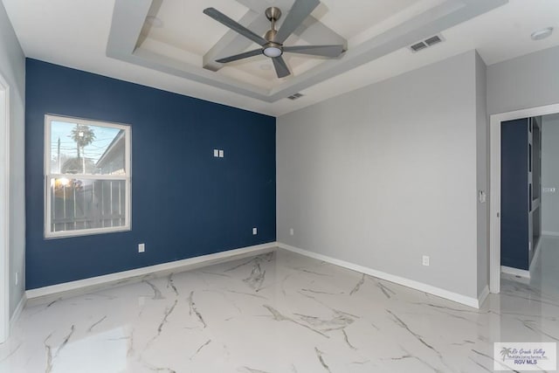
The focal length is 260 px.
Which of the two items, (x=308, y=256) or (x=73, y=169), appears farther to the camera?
(x=308, y=256)

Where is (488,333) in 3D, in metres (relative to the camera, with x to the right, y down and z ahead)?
(1.79, 1.25, 2.19)

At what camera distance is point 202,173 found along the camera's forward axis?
168 inches

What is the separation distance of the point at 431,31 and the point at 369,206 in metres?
2.15

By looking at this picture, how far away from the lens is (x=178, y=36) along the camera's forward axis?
2957 mm

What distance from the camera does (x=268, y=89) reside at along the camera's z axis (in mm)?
4125

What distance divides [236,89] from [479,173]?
326cm

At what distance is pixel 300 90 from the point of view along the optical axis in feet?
12.7

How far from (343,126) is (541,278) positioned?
333 centimetres

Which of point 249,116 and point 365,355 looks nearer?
point 365,355

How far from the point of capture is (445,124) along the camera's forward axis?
114 inches

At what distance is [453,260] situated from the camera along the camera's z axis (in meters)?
2.84

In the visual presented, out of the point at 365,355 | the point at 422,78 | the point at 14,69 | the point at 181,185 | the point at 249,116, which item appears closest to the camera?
the point at 365,355

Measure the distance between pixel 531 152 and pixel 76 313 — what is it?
6444mm

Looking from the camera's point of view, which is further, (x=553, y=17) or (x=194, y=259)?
(x=194, y=259)

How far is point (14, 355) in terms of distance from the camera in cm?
193

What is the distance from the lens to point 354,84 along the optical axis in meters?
3.62

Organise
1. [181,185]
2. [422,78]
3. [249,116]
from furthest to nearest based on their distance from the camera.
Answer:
[249,116] > [181,185] > [422,78]

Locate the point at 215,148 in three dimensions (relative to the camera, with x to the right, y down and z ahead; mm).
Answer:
(-1107, -663, 4414)

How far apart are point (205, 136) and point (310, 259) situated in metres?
2.74

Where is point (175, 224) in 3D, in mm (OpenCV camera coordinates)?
(-1603, 582, 3963)

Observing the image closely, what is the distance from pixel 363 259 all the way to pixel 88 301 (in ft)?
11.3

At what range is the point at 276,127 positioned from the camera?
5.33 metres
